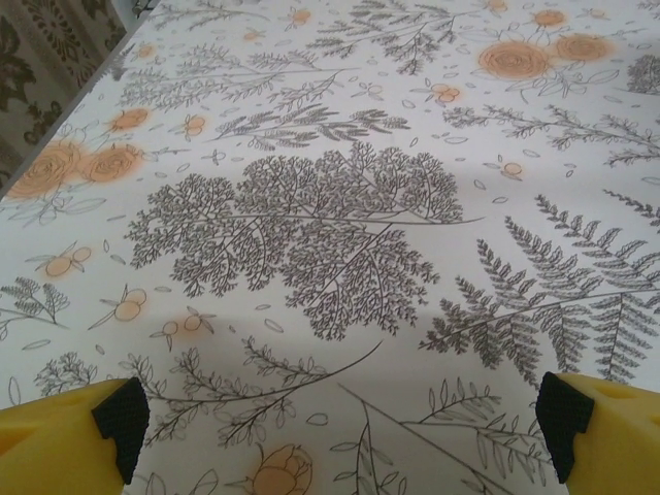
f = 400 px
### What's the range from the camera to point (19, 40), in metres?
About 0.304 metres from the camera.

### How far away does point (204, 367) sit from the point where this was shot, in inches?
It's 5.9 inches away.

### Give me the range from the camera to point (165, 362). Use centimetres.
Close to 15.1 centimetres.

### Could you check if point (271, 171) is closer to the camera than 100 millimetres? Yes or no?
No

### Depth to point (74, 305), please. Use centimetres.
Approximately 17.1 centimetres.

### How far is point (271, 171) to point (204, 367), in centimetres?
Looks like 10.2 centimetres.

